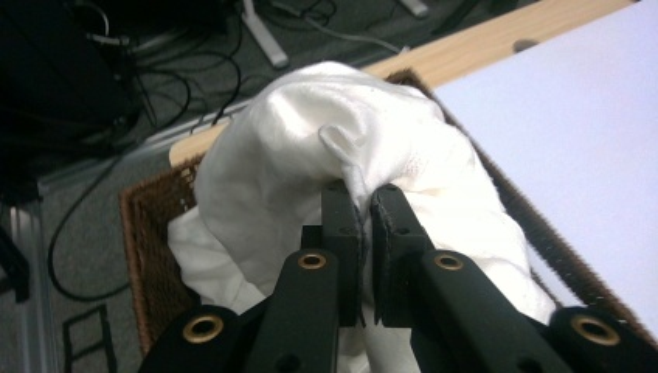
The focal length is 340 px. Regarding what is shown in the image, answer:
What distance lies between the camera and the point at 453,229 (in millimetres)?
106

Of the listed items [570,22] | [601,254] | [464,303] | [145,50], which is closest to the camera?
[464,303]

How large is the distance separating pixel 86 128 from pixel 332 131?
52.72 inches

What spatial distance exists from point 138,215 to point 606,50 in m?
0.637

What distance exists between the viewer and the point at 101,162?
3.869 feet

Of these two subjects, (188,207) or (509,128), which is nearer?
(188,207)

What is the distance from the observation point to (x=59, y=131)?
1084mm

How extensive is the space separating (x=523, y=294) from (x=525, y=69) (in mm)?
481

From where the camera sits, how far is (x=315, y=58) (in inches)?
57.01

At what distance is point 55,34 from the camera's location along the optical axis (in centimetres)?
89.8

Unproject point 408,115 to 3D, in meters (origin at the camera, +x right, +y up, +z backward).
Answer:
(0.026, 0.022, -0.105)

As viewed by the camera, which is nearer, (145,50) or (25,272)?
(25,272)

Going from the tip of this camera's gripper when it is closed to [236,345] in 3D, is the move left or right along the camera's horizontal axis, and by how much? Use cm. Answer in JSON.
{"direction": "left", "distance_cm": 2.5}

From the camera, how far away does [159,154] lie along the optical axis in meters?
1.196

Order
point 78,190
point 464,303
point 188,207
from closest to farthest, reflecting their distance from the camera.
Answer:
point 464,303 → point 188,207 → point 78,190

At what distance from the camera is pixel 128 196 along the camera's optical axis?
0.249 metres

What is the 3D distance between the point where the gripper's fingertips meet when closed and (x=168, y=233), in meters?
0.220

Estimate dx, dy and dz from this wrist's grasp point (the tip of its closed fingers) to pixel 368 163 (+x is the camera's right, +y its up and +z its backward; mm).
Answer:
(2, 13, 12)

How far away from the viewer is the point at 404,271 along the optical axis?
77 millimetres

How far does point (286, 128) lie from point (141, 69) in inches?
63.43

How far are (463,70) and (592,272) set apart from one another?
362mm

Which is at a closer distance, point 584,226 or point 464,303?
point 464,303

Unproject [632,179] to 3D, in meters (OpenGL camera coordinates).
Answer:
(0.350, 0.007, -0.383)

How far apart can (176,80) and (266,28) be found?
47.5 cm

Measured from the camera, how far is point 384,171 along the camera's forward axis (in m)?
0.103

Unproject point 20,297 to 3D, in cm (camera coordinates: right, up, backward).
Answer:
(-87.8, -32.0, -95.6)

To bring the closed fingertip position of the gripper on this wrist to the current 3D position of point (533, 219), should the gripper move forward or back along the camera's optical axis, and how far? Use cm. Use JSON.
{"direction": "forward", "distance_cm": 12.0}
